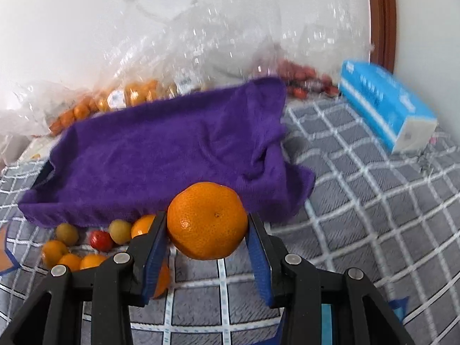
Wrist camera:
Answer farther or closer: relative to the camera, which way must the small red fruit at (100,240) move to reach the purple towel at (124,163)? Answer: farther
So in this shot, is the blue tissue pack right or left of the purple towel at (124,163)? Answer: right
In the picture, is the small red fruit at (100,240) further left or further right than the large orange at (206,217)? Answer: left
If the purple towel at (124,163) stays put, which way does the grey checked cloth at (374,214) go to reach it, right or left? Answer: left
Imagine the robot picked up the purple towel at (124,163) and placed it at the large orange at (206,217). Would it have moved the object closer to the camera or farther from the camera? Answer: closer
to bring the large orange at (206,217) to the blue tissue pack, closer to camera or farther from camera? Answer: farther
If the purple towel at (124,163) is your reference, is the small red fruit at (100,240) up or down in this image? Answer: down
